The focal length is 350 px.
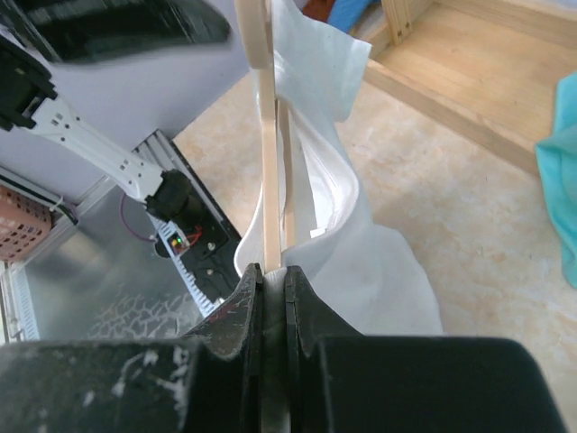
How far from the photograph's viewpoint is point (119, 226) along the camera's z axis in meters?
0.797

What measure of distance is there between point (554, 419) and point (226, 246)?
0.647 meters

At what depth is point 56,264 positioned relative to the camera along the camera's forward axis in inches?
32.46

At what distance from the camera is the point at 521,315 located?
0.456 metres

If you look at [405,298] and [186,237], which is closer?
[405,298]

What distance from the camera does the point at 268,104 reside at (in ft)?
0.502

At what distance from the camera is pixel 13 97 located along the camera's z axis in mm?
415

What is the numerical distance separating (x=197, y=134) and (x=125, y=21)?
709 mm

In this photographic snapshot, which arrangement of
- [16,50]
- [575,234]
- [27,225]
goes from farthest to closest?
1. [27,225]
2. [575,234]
3. [16,50]

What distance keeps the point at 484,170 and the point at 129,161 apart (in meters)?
0.552

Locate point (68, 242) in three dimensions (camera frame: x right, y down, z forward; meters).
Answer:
(-0.530, 0.055, 0.842)

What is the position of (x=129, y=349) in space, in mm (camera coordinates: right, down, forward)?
(-16, 13, 36)

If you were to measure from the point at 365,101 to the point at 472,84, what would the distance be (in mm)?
189

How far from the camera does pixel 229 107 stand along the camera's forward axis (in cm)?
82.9

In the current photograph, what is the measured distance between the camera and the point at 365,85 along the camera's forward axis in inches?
27.75

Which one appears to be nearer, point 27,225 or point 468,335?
point 468,335

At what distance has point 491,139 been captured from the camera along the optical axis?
533mm

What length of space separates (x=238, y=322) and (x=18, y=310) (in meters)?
0.953

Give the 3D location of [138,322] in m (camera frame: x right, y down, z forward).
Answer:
(-0.286, 0.196, 0.669)

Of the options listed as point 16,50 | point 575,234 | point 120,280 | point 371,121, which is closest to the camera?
point 16,50

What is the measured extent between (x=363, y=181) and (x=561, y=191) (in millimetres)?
279

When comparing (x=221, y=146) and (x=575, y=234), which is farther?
(x=221, y=146)

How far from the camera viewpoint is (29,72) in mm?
420
